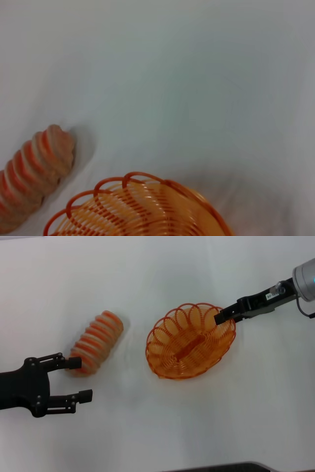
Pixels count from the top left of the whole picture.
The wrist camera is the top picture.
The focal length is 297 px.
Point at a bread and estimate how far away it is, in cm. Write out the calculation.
Pixel: (35, 169)
Edge pixels: (9, 160), (49, 195)
Span in pixels = sqrt((49 - 9)^2 + (195 - 160)^2) = 53 px
Real span ≈ 6.3 cm
Depth = focal length * real span / span in pixels = 297 * 6.3 / 53 = 35.3 cm
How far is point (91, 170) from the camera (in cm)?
33.1
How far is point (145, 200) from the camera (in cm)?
25.0
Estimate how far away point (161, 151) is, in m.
0.292
